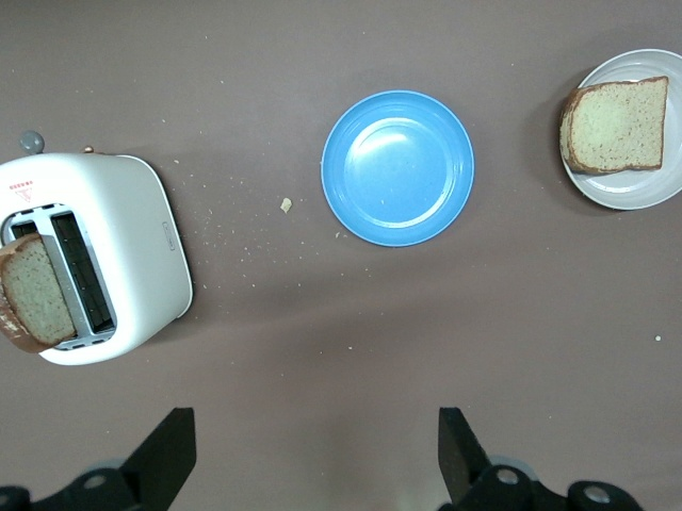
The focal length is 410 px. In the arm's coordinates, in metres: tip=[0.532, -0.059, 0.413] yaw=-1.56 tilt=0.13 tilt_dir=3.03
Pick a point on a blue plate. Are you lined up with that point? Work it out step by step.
Blue plate: pixel (399, 153)
Where the gripper would land: (342, 238)
Gap right in the picture ≈ 0.077 m
Gap up in the picture ≈ 0.113 m
Picture right, in the arm's axes = (cos(yaw), sin(yaw)) = (cos(-1.56), sin(-1.56)) = (0.011, -1.000)
Picture up, in the arm's axes = (-sin(yaw), cos(yaw)) = (1.000, 0.011)
Move = gap right · picture right + gap up · picture up = 0.077 · (0.011, -1.000) + 0.113 · (1.000, 0.011) = (0.114, -0.076) m
Target = tip + move = (0.532, -0.059) + (0.114, -0.076) = (0.646, -0.135) m
Length of the move = √(0.114² + (-0.076)²) = 0.137 m
Lined up (within 0.02 m)? 0.137 ≥ 0.02, so no
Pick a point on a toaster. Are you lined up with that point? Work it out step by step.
Toaster: pixel (98, 208)
Where the gripper would land: (342, 238)
Gap right in the picture ≈ -0.239 m
Gap up in the picture ≈ 0.062 m
Picture right, in the arm's axes = (cos(yaw), sin(yaw)) = (cos(-1.56), sin(-1.56)) = (0.011, -1.000)
Picture up, in the arm's axes = (-sin(yaw), cos(yaw)) = (1.000, 0.011)
Move = gap right · picture right + gap up · picture up = -0.239 · (0.011, -1.000) + 0.062 · (1.000, 0.011) = (0.059, 0.240) m
Target = tip + move = (0.532, -0.059) + (0.059, 0.240) = (0.591, 0.181) m
Length of the move = √(0.059² + 0.240²) = 0.247 m
Lined up (within 0.02 m)? 0.247 ≥ 0.02, so no
